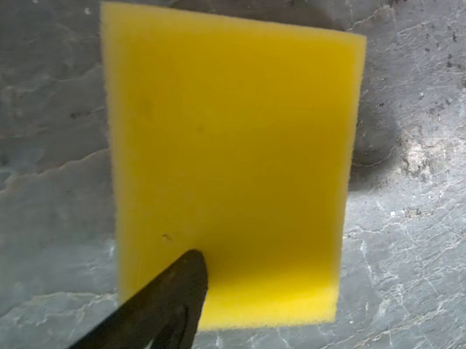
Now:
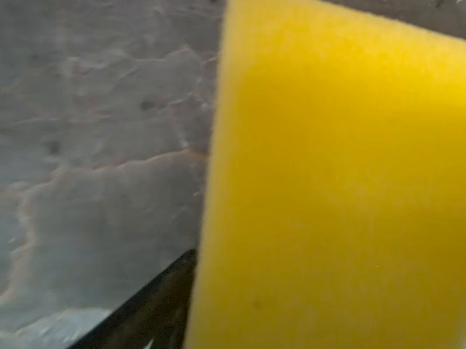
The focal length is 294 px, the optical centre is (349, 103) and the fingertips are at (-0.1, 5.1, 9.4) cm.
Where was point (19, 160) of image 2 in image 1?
out of view
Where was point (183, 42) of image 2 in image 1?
[96, 61]
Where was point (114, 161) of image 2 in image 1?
[56, 164]
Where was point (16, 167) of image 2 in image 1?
out of view
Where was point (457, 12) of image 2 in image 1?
[308, 7]
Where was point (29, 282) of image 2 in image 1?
out of view
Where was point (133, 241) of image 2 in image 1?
[82, 228]
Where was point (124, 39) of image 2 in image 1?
[48, 66]
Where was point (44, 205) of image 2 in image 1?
[3, 209]
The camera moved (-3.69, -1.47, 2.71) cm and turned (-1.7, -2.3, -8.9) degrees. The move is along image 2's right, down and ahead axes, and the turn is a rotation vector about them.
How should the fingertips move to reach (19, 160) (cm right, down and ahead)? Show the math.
Same point in image 1: out of view, so can't triangulate
Depth: about 8.2 cm
Right of the camera = (x - centre x) * depth / focal length = (19 - 349) * 8.2 / 294 = -9.2 cm
Down from the camera = (y - centre y) * depth / focal length = (160 - 103) * 8.2 / 294 = 1.6 cm
Offset = (right, down, depth) - fingertips = (-9.2, 1.6, 8.2) - (-0.1, 5.1, 9.4) = (-9.1, -3.5, -1.2) cm
Would closing now pinch that exact spot? no
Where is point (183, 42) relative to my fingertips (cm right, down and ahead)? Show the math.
Same point in image 1: (96, 61)
Lens distortion: small
Without the rotation = (96, 61) rotated by (1.7, 2.3, 8.9) degrees = (124, 17)
Disparity in x = 124 - 183 = -59 px
Pixels from centre = 124 - 349 = -225 px
Depth = (focal length * move right - pixels from centre * move ahead) / disparity = (294 * (-3.69) - (-225) * 2.71) / (-59) = (-1084.86 - (-609.75)) / (-59) = -475.11 / (-59) = 8.1 cm
Right of the camera: about -4.6 cm
Down from the camera: about -1.5 cm
Offset = (right, down, depth) - fingertips = (-4.6, -1.5, 8.1) - (-0.1, 5.1, 9.4) = (-4.5, -6.6, -1.3) cm
Would closing now pinch that exact spot? no
